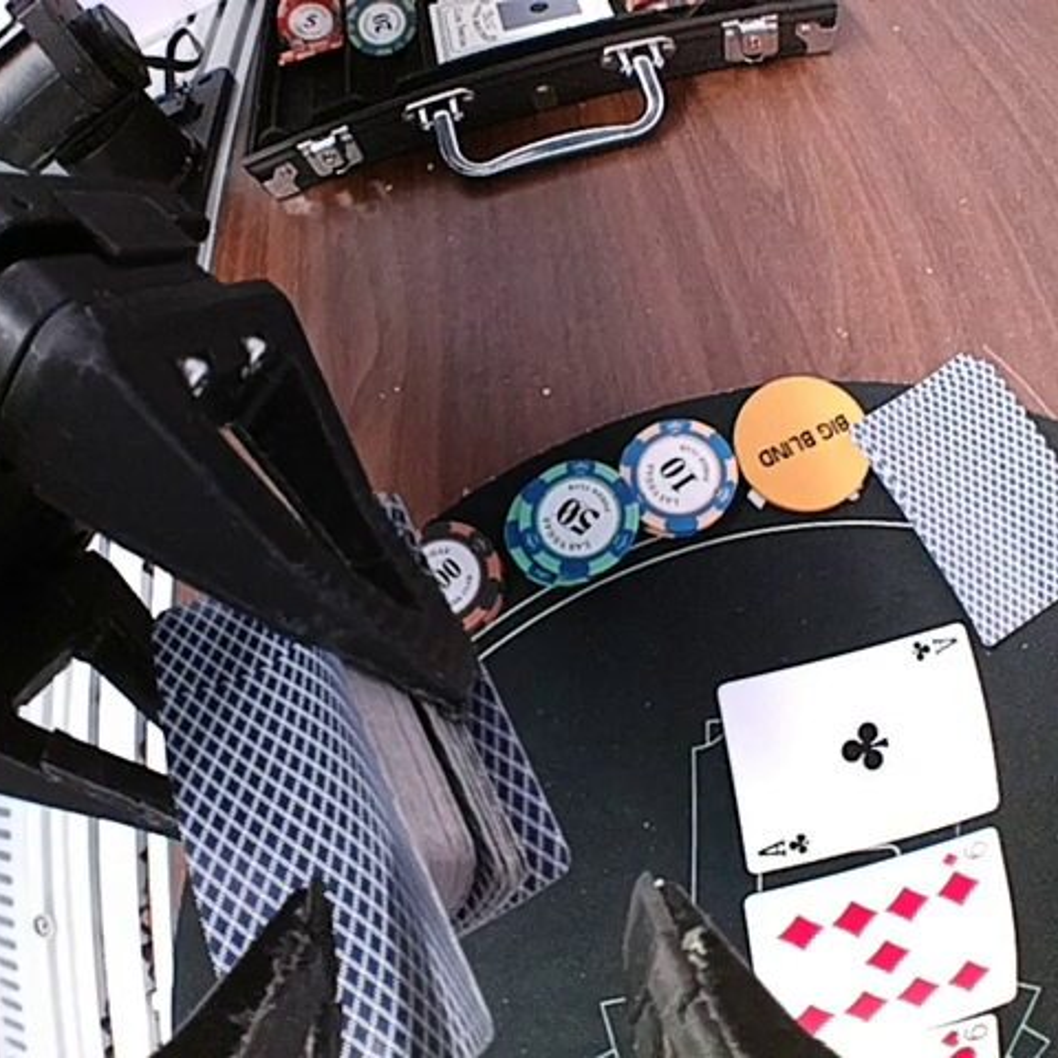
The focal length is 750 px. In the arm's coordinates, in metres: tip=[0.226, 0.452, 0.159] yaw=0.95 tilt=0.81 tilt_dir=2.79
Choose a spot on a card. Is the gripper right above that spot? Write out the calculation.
Card: at (856, 750)
Going straight down, the gripper lands at: (497, 917)
Offset right in the picture ≈ 0.080 m
Offset up in the picture ≈ 0.024 m
Picture right, in the arm's axes = (cos(yaw), sin(yaw)) = (cos(0.95), sin(0.95)) = (0.582, 0.813)
Picture up, in the arm's axes = (-sin(yaw), cos(yaw)) = (-0.813, 0.582)
Move = offset right × picture right + offset up × picture up = 0.080 × (0.582, 0.813) + 0.024 × (-0.813, 0.582) = (0.027, 0.079) m
New position = tip + move = (0.226, 0.452) + (0.027, 0.079) = (0.253, 0.531) m
Distance to move = √(0.027² + 0.079²) = 0.083 m
Lined up (within 0.02 m)? 0.083 ≥ 0.02, so no
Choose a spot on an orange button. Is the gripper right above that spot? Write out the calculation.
Orange button: at (799, 457)
Going straight down, the gripper lands at: (497, 917)
Offset right in the picture ≈ 0.074 m
Offset up in the picture ≈ 0.120 m
Picture right, in the arm's axes = (cos(yaw), sin(yaw)) = (cos(0.95), sin(0.95)) = (0.582, 0.813)
Picture up, in the arm's axes = (-sin(yaw), cos(yaw)) = (-0.813, 0.582)
Move = offset right × picture right + offset up × picture up = 0.074 × (0.582, 0.813) + 0.120 × (-0.813, 0.582) = (-0.054, 0.130) m
New position = tip + move = (0.226, 0.452) + (-0.054, 0.130) = (0.172, 0.582) m
Distance to move = √((-0.054)² + 0.130²) = 0.141 m
Lined up (within 0.02 m)? 0.141 ≥ 0.02, so no
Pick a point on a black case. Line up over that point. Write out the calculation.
Black case: at (338, 111)
Going straight down, the gripper lands at: (497, 917)
Offset right in the picture ≈ -0.093 m
Offset up in the picture ≈ 0.312 m
Picture right, in the arm's axes = (cos(yaw), sin(yaw)) = (cos(0.95), sin(0.95)) = (0.582, 0.813)
Picture up, in the arm's axes = (-sin(yaw), cos(yaw)) = (-0.813, 0.582)
Move = offset right × picture right + offset up × picture up = -0.093 × (0.582, 0.813) + 0.312 × (-0.813, 0.582) = (-0.308, 0.106) m
New position = tip + move = (0.226, 0.452) + (-0.308, 0.106) = (-0.082, 0.558) m
Distance to move = √((-0.308)² + 0.106²) = 0.326 m
Lined up before the move (within 0.02 m)? 0.326 ≥ 0.02, so no
